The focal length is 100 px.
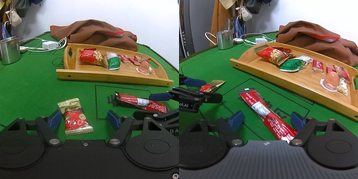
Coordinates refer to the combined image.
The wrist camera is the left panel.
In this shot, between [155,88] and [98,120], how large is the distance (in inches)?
8.65

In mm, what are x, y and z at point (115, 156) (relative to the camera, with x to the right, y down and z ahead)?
(15, 37, 47)

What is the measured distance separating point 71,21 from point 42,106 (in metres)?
0.858

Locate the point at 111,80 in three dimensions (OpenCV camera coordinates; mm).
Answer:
(56, -22, 254)

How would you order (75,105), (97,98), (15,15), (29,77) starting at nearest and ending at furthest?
(75,105) → (97,98) → (29,77) → (15,15)

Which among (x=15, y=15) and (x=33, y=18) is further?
(x=33, y=18)

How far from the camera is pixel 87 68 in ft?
0.931

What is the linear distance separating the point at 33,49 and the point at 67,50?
0.730ft

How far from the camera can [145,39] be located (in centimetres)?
82.9

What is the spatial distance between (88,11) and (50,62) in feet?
2.323

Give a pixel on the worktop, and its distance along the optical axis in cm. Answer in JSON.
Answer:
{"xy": [17, 89], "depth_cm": 19.7}

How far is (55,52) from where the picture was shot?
1.265 ft

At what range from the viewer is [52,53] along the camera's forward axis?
14.78 inches

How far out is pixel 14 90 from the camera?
0.635ft

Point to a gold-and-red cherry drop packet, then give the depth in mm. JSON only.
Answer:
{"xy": [75, 117], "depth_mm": 153}

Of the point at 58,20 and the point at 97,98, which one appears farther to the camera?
the point at 58,20

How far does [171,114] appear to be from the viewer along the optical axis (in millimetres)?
110

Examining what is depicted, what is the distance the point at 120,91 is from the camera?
24.0 cm

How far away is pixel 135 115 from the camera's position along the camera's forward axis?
0.544 feet

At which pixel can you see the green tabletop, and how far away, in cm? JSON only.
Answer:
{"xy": [24, 89], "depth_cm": 20.1}
